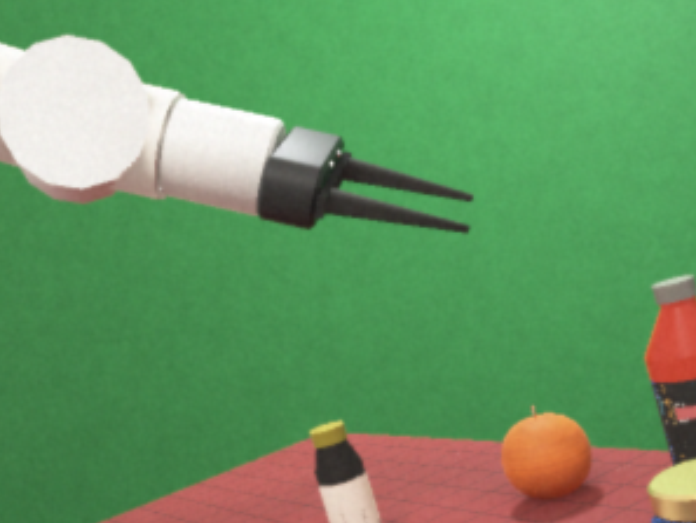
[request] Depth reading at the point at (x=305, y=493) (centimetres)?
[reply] 115.2 cm
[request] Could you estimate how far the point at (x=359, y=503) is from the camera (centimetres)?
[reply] 86.3 cm
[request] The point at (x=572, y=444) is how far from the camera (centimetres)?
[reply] 85.6 cm
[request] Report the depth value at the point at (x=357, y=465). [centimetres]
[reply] 86.8 cm
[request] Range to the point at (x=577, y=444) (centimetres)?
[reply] 85.9 cm
